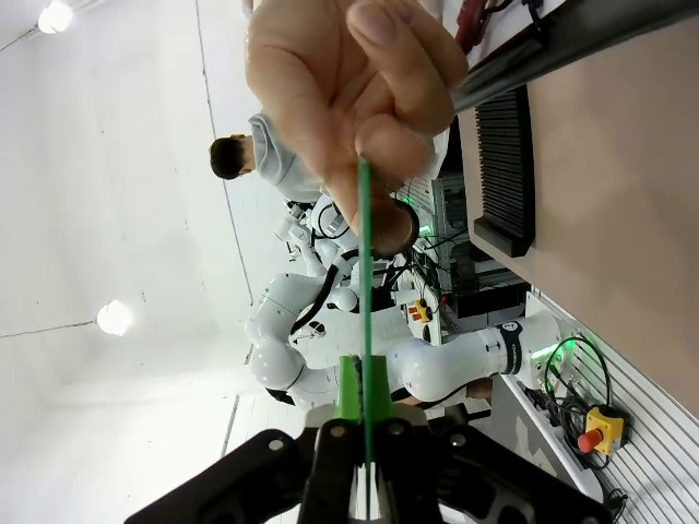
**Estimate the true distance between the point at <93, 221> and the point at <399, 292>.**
4.42 m

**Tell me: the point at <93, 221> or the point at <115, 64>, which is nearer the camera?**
the point at <115, 64>

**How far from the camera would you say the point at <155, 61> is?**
4.04 m

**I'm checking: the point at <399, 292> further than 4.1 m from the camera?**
no

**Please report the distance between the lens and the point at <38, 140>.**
3.99 m

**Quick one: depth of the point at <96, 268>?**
4.82 m

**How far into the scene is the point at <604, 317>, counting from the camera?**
0.46 m

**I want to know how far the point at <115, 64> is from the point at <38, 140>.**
1.53 m

